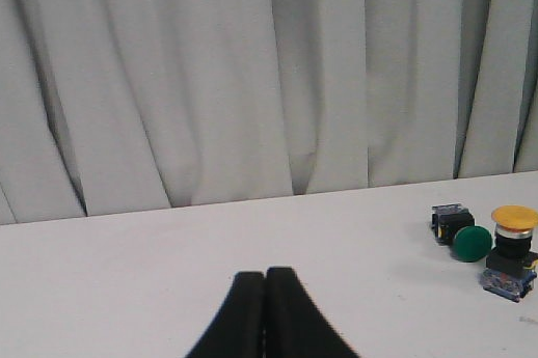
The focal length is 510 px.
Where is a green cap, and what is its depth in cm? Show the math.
Pixel: (473, 242)
Opposite edges: (472, 226), (472, 260)
Span in the image = 260 - 226 = 34 px
Physical span ~ 3.4 cm
Distance = focal length * physical span / span in the image = 510 * 3.4 / 34 = 51.0 cm
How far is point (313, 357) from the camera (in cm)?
7.9
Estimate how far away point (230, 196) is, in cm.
68.8
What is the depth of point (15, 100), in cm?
60.5
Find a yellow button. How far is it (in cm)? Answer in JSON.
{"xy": [516, 218], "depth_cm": 44.0}
